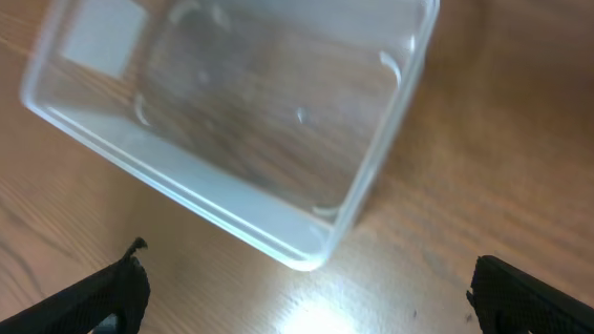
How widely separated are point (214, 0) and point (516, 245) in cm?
36.2

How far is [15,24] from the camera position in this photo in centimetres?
50.3

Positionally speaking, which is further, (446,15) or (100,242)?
(100,242)

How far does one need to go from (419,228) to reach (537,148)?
10.3 centimetres

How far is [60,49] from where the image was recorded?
0.308 metres

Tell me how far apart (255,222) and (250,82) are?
157 millimetres

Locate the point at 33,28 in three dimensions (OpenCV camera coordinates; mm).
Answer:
(-374, -196, 485)

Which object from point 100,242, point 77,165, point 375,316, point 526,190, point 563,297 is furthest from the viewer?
point 77,165

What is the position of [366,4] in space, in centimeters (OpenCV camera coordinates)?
(6.1, -14.2, 29.2)

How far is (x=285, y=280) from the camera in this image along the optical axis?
30.4cm

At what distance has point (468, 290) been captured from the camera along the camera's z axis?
0.249 meters

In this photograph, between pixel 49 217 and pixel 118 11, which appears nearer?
pixel 118 11

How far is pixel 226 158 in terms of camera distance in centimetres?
34.0

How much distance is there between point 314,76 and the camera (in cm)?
31.3

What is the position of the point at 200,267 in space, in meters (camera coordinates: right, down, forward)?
(-0.094, 0.098, 0.339)

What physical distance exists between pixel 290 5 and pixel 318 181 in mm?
174

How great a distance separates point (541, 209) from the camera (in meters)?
0.236

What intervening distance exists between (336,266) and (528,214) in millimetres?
150

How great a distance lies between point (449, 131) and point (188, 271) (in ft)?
0.906

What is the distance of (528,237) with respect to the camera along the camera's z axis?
23.8 cm

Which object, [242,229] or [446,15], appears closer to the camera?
[242,229]

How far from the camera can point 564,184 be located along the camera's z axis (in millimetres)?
233

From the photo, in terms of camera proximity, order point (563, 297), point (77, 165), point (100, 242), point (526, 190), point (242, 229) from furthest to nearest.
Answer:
point (77, 165)
point (100, 242)
point (526, 190)
point (242, 229)
point (563, 297)
